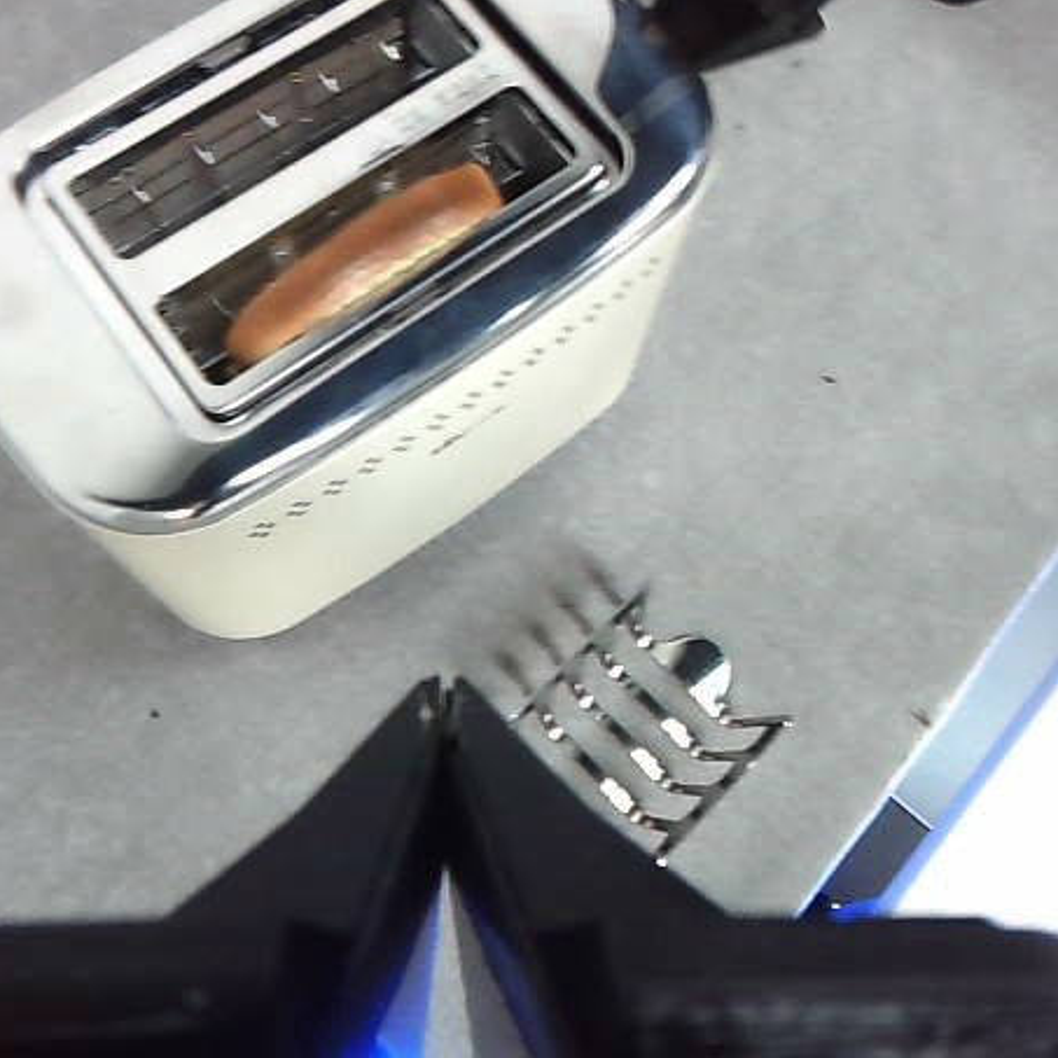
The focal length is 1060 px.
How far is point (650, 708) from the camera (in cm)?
46.7
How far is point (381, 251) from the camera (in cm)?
32.4
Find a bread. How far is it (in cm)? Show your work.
Position in the image: (416, 223)
Opposite edges: (225, 343), (490, 176)
Span in the image = √((490 − 225)² + (343 − 176)²) = 313 px
Physical span ≈ 10.0 cm
Distance from the camera = focal length × physical span / span in the image = 1060 × 10.0 / 313 = 33.9 cm
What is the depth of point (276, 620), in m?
0.439
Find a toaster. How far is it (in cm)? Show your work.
Position in the image: (407, 171)
Opposite edges: (19, 464), (660, 45)
Span in the image = √((660 − 19)² + (464 − 45)²) = 766 px
Physical span ≈ 24.7 cm
Distance from the camera = focal length × physical span / span in the image = 1060 × 24.7 / 766 = 34.2 cm
